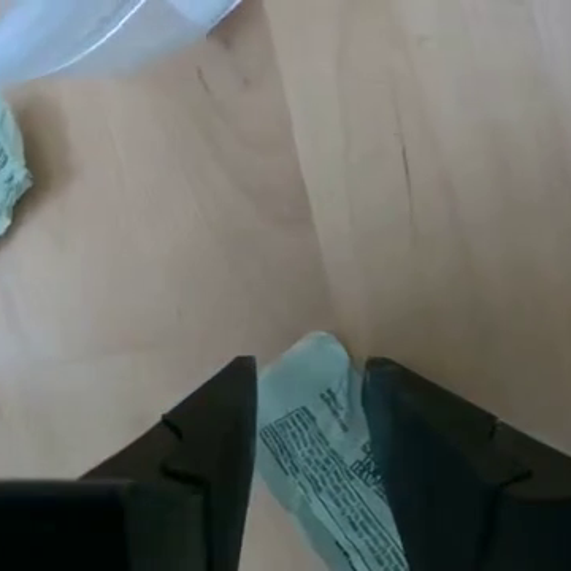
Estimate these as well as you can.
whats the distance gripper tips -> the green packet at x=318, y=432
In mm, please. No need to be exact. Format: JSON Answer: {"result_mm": 12}
